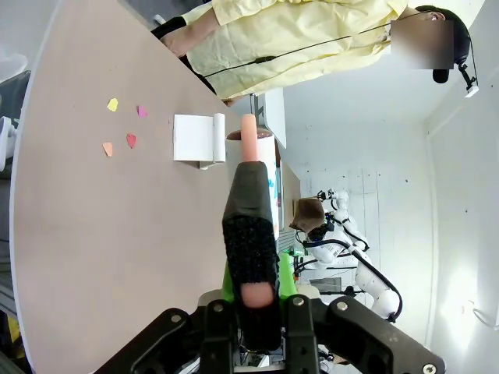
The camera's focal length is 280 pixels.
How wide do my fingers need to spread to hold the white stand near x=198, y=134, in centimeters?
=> Best guess: 10.9 cm.
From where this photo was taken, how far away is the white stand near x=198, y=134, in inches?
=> Roughly 23.3 in.
